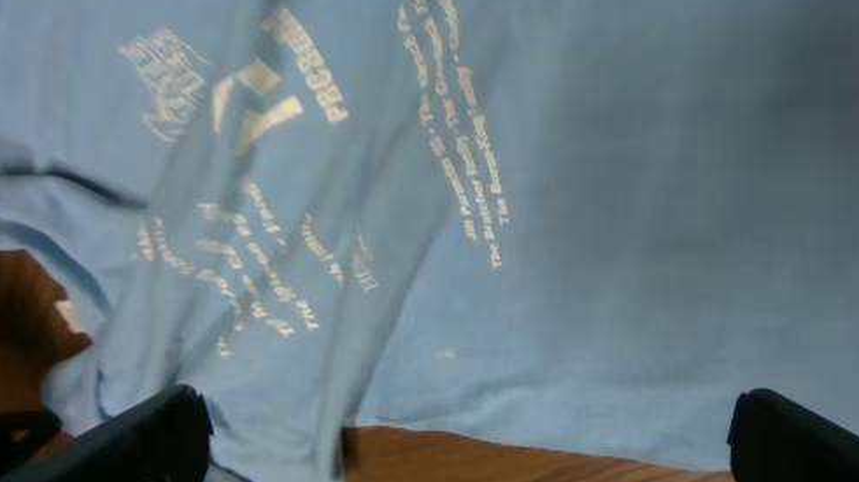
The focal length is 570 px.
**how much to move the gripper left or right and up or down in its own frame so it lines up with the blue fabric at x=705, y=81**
The gripper should go 7.9 centimetres to the right and 3.1 centimetres up.

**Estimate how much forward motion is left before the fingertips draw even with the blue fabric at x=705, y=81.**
That'd be 12.0 centimetres.

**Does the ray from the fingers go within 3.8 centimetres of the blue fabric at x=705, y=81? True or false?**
false

